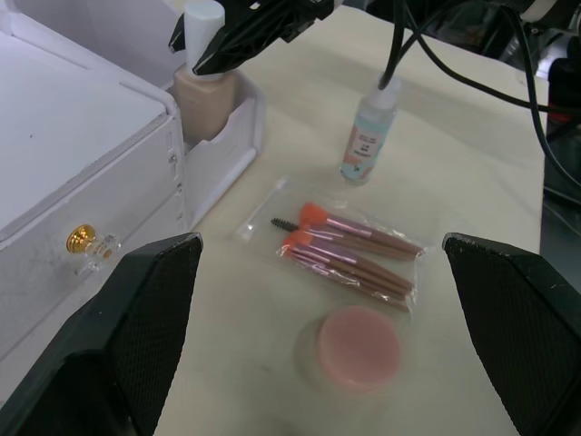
Input: Please work out how wide the bottle at (378, 106) is. Measure in meters. No need to be exact. Use a full sentence.
Output: The width across the bottle at (378, 106) works out to 0.03 m.
Input: the depth at the bottle at (378, 106), in meters? No need to be exact. Use a full sentence.
Output: The image puts the bottle at (378, 106) at a depth of 0.29 m.
